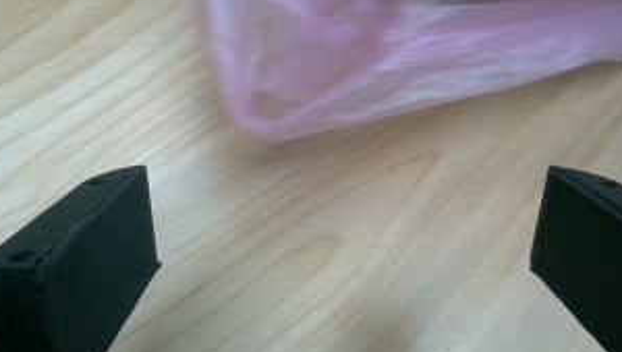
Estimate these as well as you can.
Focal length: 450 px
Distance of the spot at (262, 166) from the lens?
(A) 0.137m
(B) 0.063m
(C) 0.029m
(A)

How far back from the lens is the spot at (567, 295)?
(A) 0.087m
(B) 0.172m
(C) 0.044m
(A)

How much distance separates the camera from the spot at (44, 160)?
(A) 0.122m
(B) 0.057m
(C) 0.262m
(A)

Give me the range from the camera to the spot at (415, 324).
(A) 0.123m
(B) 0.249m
(A)

